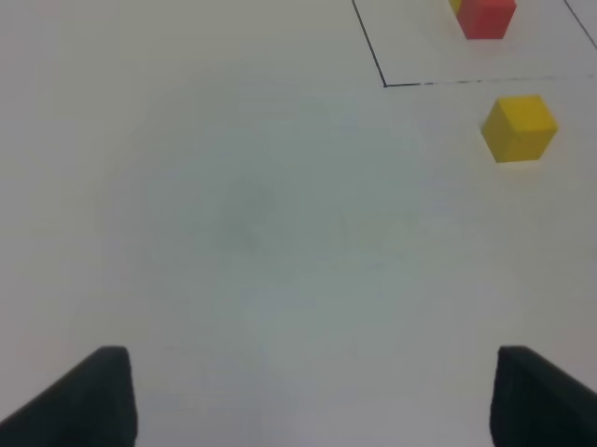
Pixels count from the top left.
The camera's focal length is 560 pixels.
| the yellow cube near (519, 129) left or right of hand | Right. |
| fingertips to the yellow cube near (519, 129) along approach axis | 14 inches. |
